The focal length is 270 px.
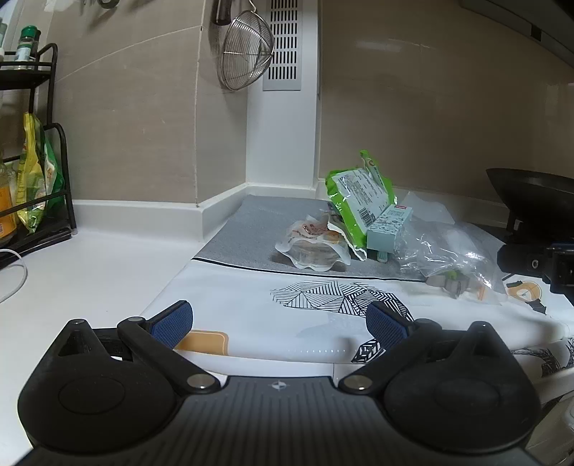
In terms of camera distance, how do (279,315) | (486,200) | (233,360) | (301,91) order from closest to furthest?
1. (233,360)
2. (279,315)
3. (301,91)
4. (486,200)

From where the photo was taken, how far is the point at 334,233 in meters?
0.350

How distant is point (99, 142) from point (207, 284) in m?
0.347

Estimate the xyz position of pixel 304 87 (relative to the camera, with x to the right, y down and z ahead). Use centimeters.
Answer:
(4.3, -31.8, 48.9)

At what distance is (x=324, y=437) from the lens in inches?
1.68

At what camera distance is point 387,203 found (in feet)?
1.356

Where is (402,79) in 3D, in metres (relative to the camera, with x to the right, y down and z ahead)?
(0.311, -0.427, 0.562)

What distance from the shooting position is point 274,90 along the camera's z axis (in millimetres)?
499

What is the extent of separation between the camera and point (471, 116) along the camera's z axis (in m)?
0.555

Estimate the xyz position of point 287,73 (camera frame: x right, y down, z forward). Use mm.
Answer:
(8, -350, 482)

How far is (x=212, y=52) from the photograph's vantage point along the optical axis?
1.075 ft

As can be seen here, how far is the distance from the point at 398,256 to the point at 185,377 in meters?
0.325

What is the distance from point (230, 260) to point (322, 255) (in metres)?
0.108

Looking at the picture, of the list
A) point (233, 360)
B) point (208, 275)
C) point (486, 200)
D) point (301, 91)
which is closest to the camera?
point (233, 360)

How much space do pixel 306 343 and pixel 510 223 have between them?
1.894 feet

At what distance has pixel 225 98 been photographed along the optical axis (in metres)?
0.408

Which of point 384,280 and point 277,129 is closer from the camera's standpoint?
point 384,280

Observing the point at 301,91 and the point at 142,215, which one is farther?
the point at 301,91

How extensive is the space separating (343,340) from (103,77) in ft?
1.717

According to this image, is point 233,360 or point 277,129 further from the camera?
point 277,129

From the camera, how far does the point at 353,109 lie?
24.14 inches

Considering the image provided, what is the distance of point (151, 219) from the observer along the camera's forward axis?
1.261ft

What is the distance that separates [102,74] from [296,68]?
38.4 cm
